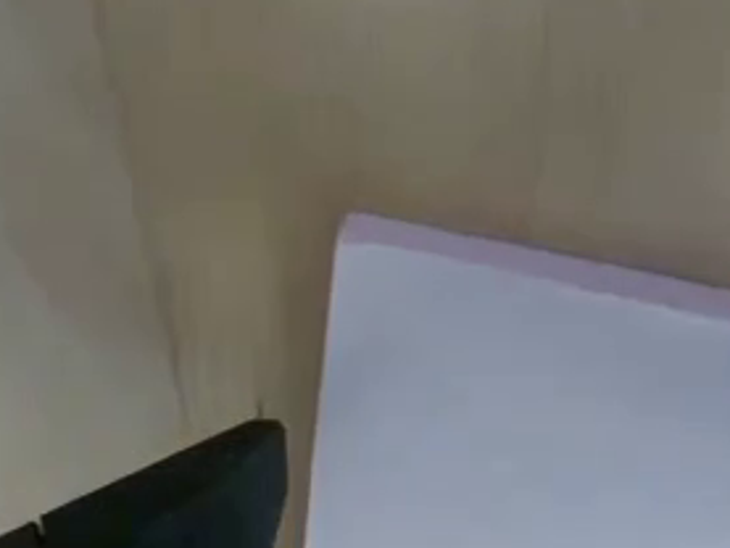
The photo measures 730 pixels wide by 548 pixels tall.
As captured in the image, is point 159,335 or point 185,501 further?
point 159,335

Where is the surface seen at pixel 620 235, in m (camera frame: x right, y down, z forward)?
(0.030, -0.005, 0.099)

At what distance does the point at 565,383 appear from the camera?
0.357ft

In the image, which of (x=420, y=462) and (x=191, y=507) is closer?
(x=191, y=507)

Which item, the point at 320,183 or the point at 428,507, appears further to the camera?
the point at 428,507

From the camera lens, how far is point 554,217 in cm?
9.9

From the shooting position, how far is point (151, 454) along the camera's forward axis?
13.1 centimetres

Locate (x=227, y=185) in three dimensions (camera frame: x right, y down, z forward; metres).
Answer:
(-0.015, -0.010, 0.105)

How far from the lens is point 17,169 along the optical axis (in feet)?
0.356

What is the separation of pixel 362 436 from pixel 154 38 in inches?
2.22

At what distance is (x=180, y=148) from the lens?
0.339ft

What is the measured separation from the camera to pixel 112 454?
132 mm

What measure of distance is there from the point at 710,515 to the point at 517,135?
64mm

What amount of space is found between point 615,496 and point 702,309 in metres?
0.034

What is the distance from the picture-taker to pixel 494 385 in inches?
4.35

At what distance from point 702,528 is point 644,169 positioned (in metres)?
0.058

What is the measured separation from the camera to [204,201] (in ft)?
0.349

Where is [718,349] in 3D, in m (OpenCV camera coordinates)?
(0.045, 0.009, 0.102)

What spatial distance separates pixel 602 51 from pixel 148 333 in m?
0.068

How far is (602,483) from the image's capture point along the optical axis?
117mm

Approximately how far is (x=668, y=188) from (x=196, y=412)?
72mm
